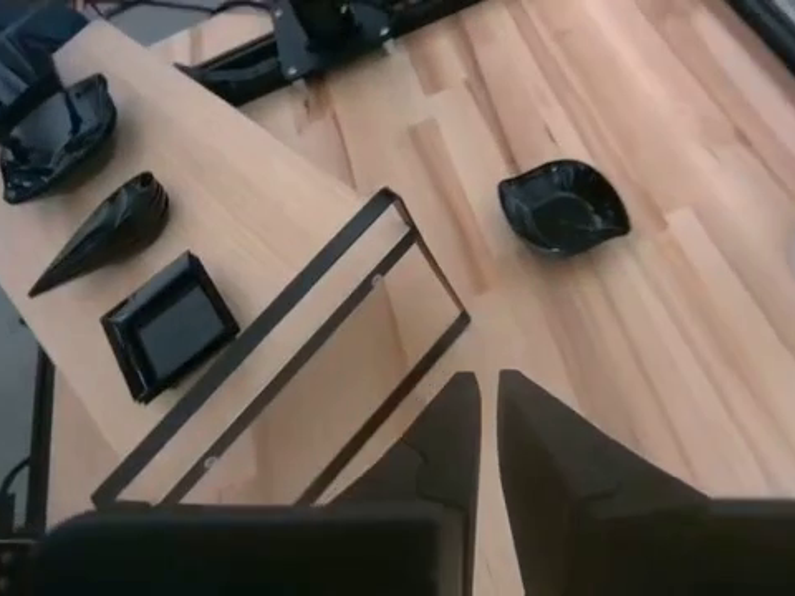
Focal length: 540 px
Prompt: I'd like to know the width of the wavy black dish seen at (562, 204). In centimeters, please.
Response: 8

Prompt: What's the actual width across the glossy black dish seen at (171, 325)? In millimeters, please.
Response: 64

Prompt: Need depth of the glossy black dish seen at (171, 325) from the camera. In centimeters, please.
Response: 30

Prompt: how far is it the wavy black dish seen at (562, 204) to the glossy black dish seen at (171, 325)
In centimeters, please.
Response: 28

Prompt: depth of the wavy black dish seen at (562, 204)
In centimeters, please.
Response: 41

